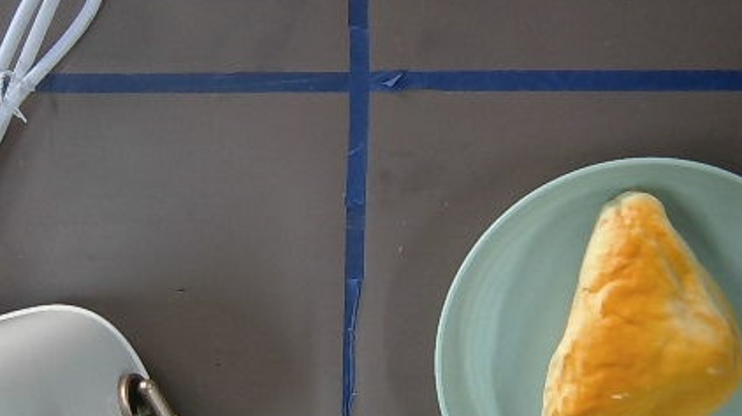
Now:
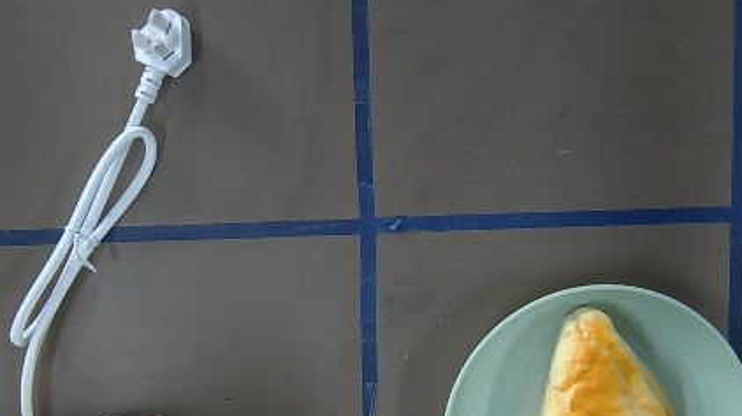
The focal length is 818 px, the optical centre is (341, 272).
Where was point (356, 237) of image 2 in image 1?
[344, 96]
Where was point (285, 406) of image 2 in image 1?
[250, 302]
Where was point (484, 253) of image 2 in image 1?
[504, 121]
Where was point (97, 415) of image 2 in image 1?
[28, 298]
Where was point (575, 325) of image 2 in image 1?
[616, 210]
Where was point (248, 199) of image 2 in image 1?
[214, 43]
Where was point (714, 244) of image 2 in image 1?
out of view
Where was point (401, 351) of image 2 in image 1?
[395, 241]
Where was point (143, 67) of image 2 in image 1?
out of view
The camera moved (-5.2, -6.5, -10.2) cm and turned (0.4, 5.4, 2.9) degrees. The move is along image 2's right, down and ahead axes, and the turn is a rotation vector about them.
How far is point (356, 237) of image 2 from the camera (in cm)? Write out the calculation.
In image 1: (344, 96)
Lens distortion: small
With the camera's turn undone = (344, 96) rotated by (-0.4, -5.4, -2.9) degrees = (258, 103)
Shift in y = 103 - 237 = -134 px
Pixels from centre = 103 - 272 = -169 px
Depth = (focal length × move down - pixels from centre × move ahead) / shift = (818 × (-6.5) - (-169) × (-10.2)) / (-134) = (-5317 - 1723.8) / (-134) = -7040.8 / (-134) = 52.5 cm
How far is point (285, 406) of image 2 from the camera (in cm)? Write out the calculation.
In image 1: (250, 302)
Lens distortion: small
With the camera's turn undone = (250, 302) rotated by (-0.4, -5.4, -2.9) degrees = (173, 315)
Shift in x = 173 - 285 = -112 px
Pixels from centre = 173 - 341 = -168 px
Depth = (focal length × move right - pixels from centre × move ahead) / shift = (818 × (-5.2) - (-168) × (-10.2)) / (-112) = (-4253.6 - 1713.6) / (-112) = -5967.2 / (-112) = 53.3 cm
